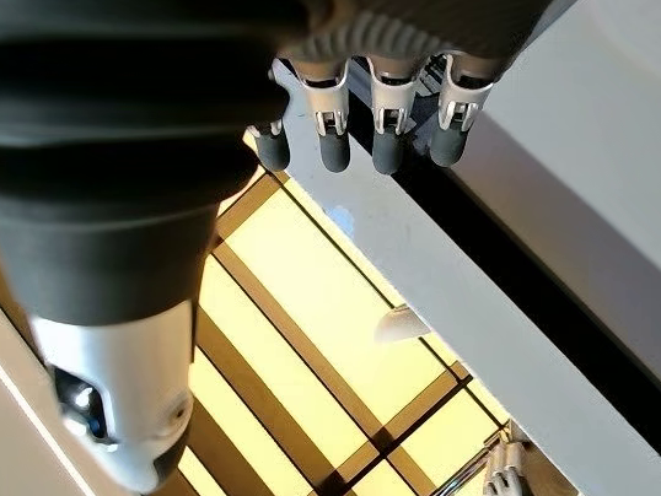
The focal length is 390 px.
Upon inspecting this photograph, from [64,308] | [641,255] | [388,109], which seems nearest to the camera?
[64,308]

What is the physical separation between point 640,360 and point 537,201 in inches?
3.84

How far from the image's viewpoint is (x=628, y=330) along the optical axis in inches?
7.83

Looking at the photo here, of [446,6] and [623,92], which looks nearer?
[446,6]

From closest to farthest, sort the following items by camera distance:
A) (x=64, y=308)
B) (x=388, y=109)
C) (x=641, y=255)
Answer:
(x=64, y=308)
(x=388, y=109)
(x=641, y=255)

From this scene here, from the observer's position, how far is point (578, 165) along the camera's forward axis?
0.209 metres

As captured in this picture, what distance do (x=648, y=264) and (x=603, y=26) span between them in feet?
0.410

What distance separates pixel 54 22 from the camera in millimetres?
42

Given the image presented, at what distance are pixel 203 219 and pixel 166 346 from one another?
0.082 feet

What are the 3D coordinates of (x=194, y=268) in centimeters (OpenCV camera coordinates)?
(-2.3, 0.4, 6.6)

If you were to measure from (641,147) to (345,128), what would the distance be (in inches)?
6.11

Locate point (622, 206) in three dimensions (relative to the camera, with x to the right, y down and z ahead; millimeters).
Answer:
(151, -21, 201)

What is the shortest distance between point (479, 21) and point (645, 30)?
19.4 centimetres

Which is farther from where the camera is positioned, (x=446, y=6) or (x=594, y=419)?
(x=594, y=419)

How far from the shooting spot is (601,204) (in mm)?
204

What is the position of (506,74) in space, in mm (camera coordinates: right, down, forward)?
(98, -96, 220)

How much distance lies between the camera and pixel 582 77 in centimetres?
20.8

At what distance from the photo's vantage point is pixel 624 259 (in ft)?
0.655

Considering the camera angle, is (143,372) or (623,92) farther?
(623,92)

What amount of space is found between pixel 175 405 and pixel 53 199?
0.048m

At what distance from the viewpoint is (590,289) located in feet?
0.670

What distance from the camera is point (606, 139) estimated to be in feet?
0.671

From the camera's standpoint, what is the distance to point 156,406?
7.4 cm
